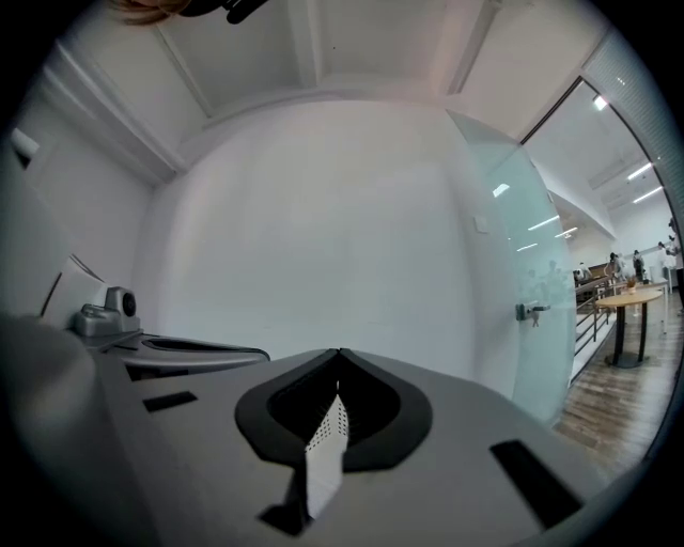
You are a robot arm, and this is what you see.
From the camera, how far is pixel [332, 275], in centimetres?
About 63.7cm
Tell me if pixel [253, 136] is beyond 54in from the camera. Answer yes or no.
No
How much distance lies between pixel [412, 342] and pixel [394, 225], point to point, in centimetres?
About 48.8cm
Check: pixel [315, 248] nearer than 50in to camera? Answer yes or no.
Yes
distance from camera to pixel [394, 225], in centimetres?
About 66.7cm
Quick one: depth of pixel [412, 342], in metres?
About 0.579m
